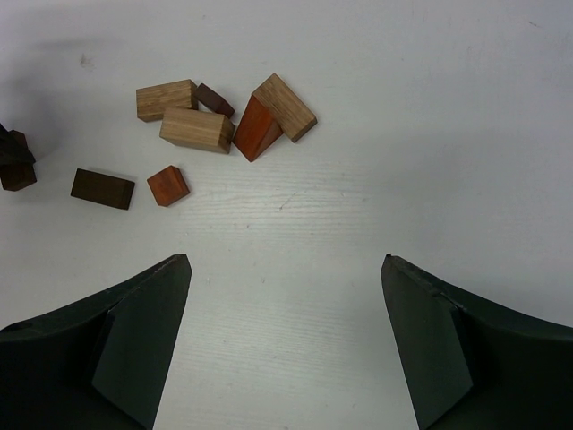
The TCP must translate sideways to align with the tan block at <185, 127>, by 8.9 cm to the left.
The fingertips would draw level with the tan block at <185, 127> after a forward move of 18.3 cm.
